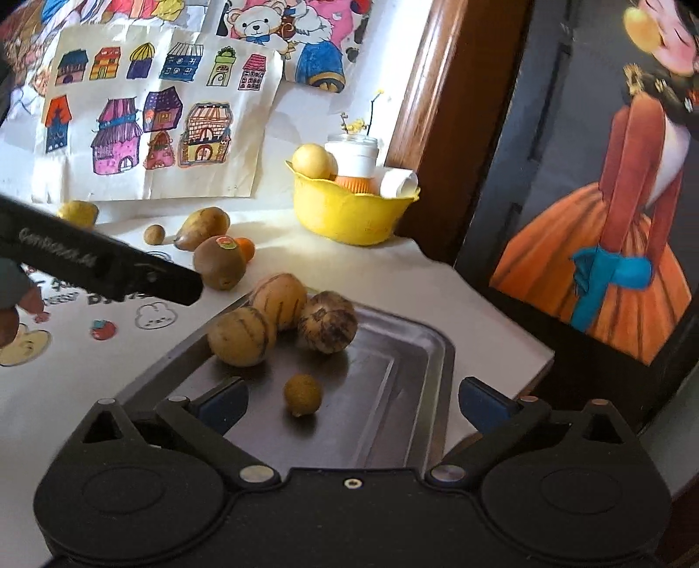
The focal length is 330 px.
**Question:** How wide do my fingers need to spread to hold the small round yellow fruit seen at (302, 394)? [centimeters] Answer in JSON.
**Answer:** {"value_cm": 2.7}

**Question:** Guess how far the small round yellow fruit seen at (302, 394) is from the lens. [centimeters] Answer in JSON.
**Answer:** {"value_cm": 20.5}

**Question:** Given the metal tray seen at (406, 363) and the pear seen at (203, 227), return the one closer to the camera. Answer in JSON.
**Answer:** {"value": "metal tray"}

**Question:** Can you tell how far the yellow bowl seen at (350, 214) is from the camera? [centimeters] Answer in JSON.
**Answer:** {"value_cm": 44.3}

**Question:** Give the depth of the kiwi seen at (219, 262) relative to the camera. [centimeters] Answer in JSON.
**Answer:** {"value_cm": 29.9}

